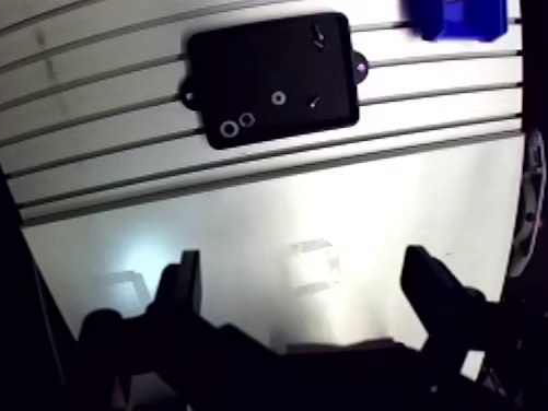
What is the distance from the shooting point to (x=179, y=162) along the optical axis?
547mm

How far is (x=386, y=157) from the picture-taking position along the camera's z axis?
57.4cm

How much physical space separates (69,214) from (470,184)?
607 millimetres

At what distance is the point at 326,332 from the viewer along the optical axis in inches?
27.62

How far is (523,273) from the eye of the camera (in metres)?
2.071

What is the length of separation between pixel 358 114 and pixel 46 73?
1.344 ft

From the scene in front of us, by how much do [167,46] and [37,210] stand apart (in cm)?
30.6

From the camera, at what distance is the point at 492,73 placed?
1.789ft

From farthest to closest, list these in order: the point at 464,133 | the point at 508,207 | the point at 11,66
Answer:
the point at 508,207, the point at 464,133, the point at 11,66

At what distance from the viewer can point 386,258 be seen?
25.52 inches

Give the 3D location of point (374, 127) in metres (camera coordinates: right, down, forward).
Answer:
(0.140, -0.107, 0.561)

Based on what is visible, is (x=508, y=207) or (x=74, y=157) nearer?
(x=74, y=157)

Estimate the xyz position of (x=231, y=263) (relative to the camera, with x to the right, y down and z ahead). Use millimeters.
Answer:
(-62, 86, 614)

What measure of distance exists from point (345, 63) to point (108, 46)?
0.299 meters

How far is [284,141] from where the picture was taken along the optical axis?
0.556 m

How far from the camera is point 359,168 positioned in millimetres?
575

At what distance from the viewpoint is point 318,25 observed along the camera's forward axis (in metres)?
0.487

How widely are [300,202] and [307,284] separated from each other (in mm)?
143

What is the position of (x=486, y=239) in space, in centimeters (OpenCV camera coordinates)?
(37.1, 5.8, 66.3)

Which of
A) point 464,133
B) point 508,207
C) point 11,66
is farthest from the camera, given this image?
point 508,207

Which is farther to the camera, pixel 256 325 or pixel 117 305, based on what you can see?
pixel 256 325

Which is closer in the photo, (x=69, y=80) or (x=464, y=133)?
(x=69, y=80)

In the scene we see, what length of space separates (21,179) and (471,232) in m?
0.711
